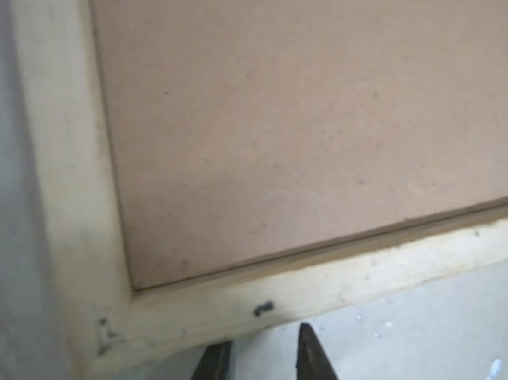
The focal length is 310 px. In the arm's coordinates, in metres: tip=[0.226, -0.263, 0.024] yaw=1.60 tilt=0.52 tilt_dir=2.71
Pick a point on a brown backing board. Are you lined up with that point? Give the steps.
Brown backing board: pixel (366, 64)
Where the gripper would land: (253, 326)
Gap right in the picture ≈ 0.034 m
Gap up in the picture ≈ 0.082 m
Picture right, in the arm's axes = (cos(yaw), sin(yaw)) = (cos(1.60), sin(1.60)) = (-0.029, 1.000)
Picture up, in the arm's axes = (-sin(yaw), cos(yaw)) = (-1.000, -0.029)
Move = gap right · picture right + gap up · picture up = 0.034 · (-0.029, 1.000) + 0.082 · (-1.000, -0.029) = (-0.083, 0.032) m
Target = tip + move = (0.226, -0.263) + (-0.083, 0.032) = (0.143, -0.231) m
Distance to move = √((-0.083)² + 0.032²) = 0.089 m
Lined up (within 0.02 m)? 0.089 ≥ 0.02, so no
